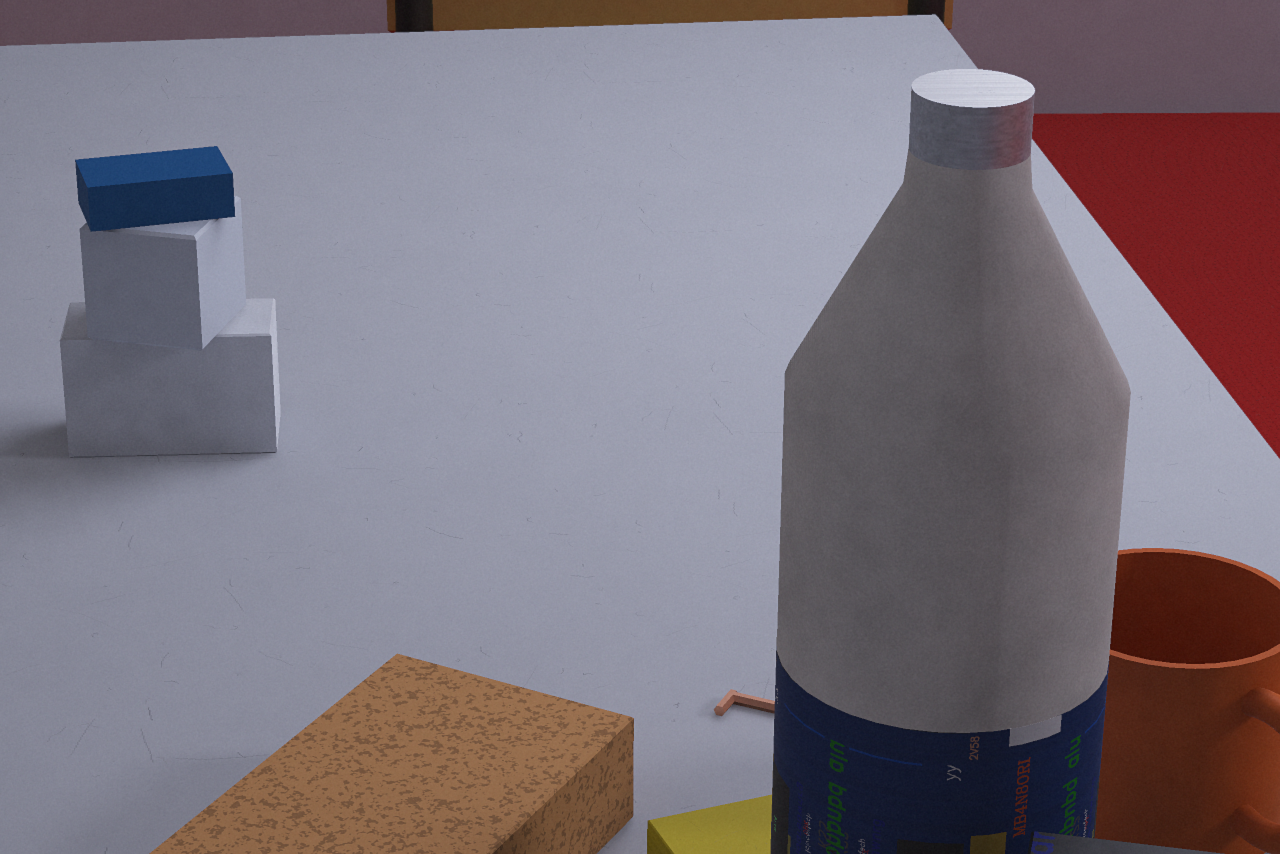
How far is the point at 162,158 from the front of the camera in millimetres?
1234

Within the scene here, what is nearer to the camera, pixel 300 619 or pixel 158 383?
pixel 300 619

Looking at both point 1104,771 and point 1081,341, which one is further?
point 1104,771

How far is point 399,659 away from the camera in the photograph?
1024mm

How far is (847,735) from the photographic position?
766mm

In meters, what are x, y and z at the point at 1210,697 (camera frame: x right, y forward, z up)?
(0.181, 0.949, -0.086)

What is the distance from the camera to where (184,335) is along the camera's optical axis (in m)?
1.225

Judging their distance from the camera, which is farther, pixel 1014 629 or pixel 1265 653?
pixel 1265 653

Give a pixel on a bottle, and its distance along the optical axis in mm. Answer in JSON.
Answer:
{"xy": [948, 514], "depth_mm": 729}

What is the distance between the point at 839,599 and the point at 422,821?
0.745 feet

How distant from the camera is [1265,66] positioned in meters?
3.922

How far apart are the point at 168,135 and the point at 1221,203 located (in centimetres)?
221.8

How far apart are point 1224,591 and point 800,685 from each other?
28.7cm

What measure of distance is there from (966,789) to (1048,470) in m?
0.090

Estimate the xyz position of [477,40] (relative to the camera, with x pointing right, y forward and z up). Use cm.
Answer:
(-9.8, 180.1, 23.3)

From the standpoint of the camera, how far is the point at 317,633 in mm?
1123

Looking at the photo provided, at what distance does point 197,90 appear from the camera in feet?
5.613

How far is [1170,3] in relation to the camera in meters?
3.882
